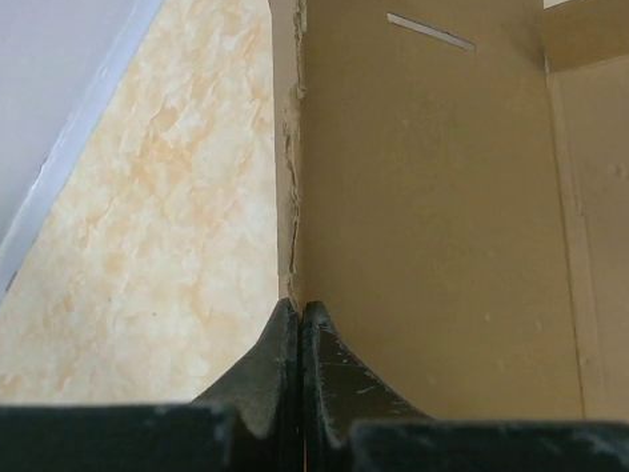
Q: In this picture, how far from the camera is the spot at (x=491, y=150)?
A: About 10 inches.
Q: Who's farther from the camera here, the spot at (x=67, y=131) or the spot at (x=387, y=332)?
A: The spot at (x=67, y=131).
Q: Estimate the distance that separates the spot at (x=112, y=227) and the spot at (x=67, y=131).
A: About 5 inches.
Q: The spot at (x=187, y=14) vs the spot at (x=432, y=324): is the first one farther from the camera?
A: Yes.
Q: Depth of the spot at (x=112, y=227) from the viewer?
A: About 19 inches.
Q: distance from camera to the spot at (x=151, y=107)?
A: About 19 inches.
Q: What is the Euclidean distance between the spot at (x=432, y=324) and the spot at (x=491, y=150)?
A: About 4 inches.
